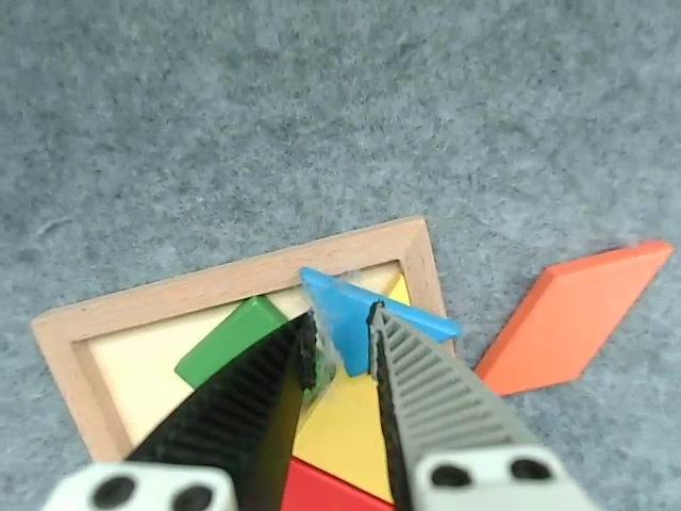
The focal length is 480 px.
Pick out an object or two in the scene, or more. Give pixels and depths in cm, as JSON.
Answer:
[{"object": "blue triangle", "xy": [331, 298], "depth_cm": 13.3}, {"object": "wooden tray", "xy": [362, 244], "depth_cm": 13.8}]

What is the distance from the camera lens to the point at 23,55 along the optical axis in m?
0.134

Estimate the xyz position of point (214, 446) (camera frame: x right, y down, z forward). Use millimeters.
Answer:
(-22, 33, 84)

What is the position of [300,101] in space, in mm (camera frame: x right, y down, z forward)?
(-11, -44, 137)

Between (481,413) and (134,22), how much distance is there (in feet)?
0.429

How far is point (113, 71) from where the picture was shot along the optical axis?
0.442 feet

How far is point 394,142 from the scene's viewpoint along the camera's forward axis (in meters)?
0.140

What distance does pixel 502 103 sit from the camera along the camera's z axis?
0.451ft

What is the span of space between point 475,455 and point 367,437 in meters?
0.082

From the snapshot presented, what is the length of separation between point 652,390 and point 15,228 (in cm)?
21.0

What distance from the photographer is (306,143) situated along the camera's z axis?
0.458 ft

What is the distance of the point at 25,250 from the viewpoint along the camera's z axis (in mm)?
147

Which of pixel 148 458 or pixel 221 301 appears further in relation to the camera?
pixel 221 301

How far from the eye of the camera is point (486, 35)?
133mm

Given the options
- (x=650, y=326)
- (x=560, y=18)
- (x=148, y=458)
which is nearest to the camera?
(x=148, y=458)

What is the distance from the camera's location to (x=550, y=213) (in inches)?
5.73

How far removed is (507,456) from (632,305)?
0.103m

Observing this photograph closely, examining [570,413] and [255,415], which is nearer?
[255,415]
